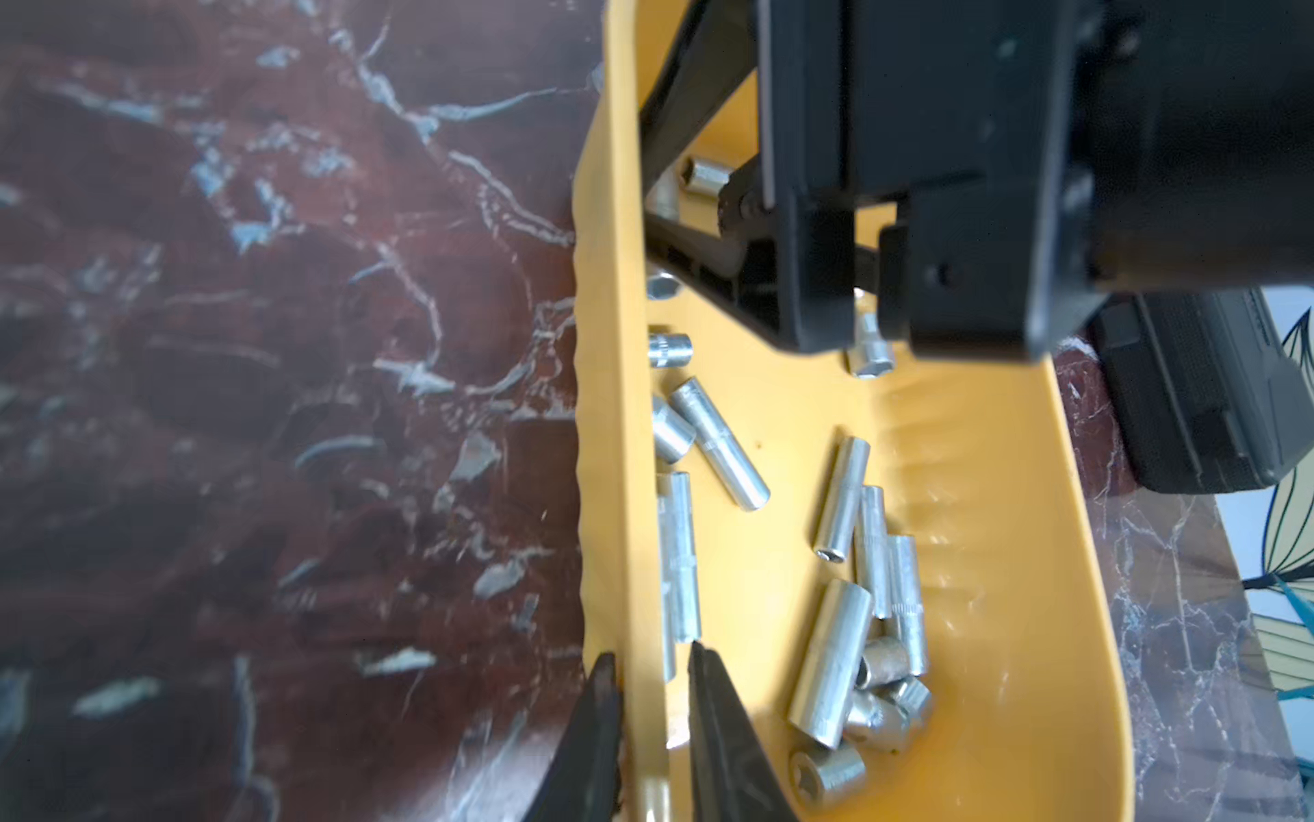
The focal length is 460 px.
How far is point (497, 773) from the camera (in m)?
0.117
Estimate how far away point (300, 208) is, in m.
0.121
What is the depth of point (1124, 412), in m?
0.340
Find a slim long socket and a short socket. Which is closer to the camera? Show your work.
Slim long socket: at (832, 540), depth ≈ 17.4 cm
Short socket: at (673, 432), depth ≈ 15.0 cm
Depths: 15.0 < 17.4
Closer to the camera: short socket
